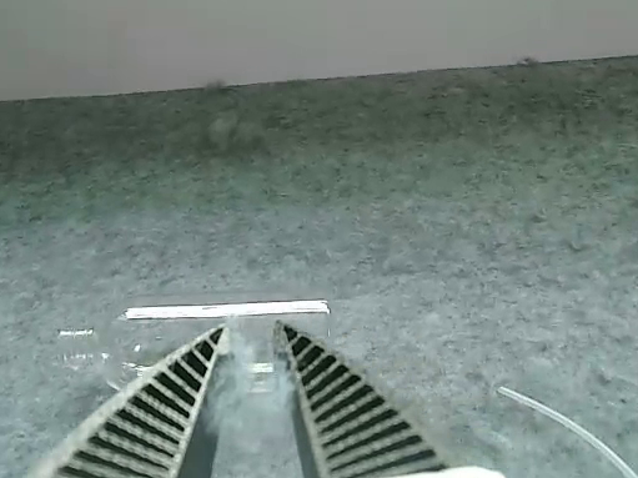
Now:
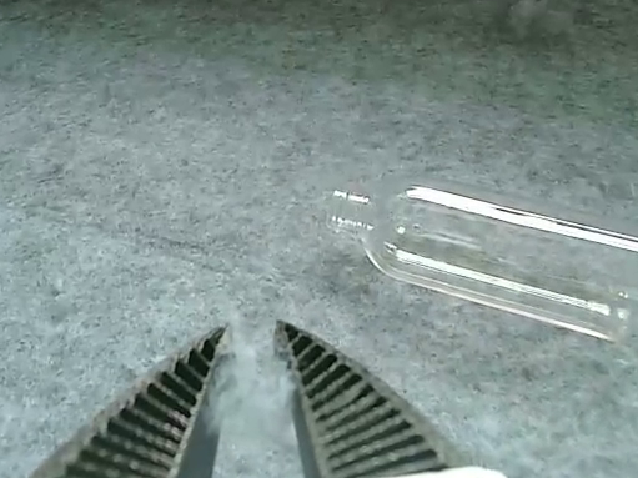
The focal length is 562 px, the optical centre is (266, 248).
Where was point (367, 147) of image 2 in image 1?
[106, 277]
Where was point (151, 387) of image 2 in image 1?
on the gripper
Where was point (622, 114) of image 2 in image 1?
[314, 194]
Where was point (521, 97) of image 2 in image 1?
[234, 199]
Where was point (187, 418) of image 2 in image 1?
on the gripper
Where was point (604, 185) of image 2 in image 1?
[308, 256]
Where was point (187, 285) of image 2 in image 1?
out of view
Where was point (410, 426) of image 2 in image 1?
on the gripper
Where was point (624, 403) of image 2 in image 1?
hidden
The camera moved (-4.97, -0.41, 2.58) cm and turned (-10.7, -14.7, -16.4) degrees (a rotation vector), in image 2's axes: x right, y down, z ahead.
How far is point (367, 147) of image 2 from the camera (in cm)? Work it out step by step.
In image 1: (106, 277)
Lens distortion: small
Corrected for the turn = (106, 277) rotated by (10.7, 14.7, 16.4) degrees = (265, 148)
Parallax in x = 265 − 367 = -102 px
Pixels from centre = 265 − 266 = -1 px
Depth = (focal length × move right − pixels from centre × move ahead) / parallax = (562 × (-4.97) − (-1) × 2.58) / (-102) = (-2793.14 − (-2.58)) / (-102) = -2790.56 / (-102) = 27.4 cm
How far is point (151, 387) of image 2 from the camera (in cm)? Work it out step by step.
In image 1: it moves with the camera, so can't triangulate
Estimated depth ≈ 10.8 cm
